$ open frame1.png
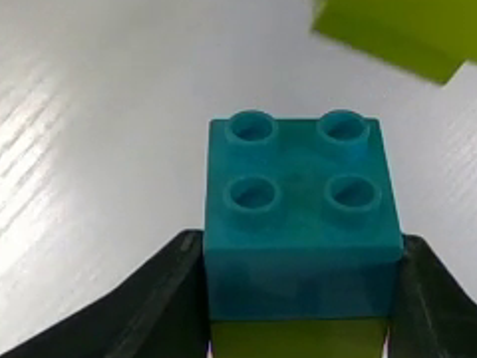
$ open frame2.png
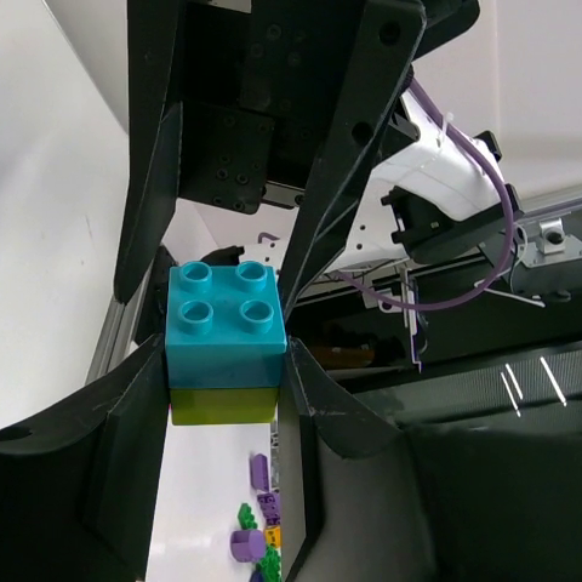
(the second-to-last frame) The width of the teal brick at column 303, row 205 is 3.1 cm.
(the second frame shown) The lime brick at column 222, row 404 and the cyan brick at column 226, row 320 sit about 2.6 cm from each other.
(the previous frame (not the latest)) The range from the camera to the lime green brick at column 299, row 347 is 14.0 cm.
